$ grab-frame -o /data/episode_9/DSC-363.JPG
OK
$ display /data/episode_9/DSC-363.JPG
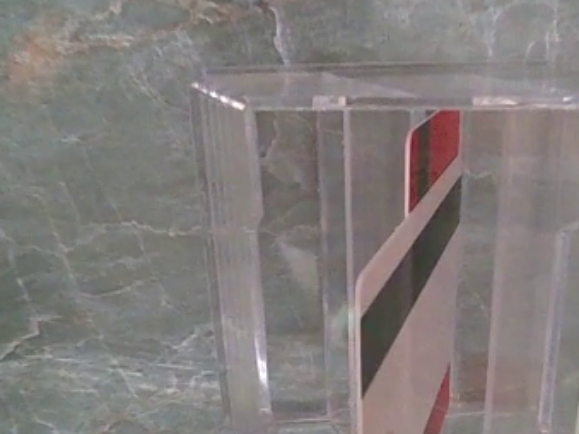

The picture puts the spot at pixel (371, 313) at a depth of 3.8 in.
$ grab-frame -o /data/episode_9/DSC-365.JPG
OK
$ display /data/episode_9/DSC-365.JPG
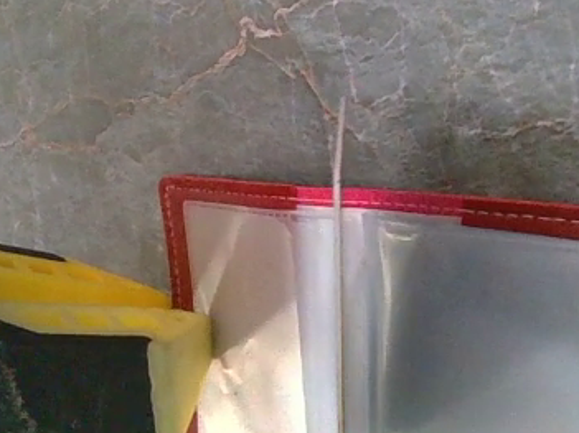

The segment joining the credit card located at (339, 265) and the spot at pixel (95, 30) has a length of 4.7 in.
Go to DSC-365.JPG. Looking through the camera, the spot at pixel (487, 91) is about 4.8 in away.
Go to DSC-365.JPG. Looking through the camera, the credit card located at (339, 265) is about 5.8 in away.
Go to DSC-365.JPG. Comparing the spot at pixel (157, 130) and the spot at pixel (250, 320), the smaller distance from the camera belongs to the spot at pixel (250, 320).
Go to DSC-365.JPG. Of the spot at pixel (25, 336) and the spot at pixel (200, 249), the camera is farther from the spot at pixel (200, 249).
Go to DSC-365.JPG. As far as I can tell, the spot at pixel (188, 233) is 7.4 in from the camera.
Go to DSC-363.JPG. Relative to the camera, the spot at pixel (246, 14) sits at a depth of 6.8 in.
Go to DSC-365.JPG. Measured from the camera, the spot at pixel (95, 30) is 8.3 in away.
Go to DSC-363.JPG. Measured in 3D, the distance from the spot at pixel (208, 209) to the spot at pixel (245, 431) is 2.9 in.
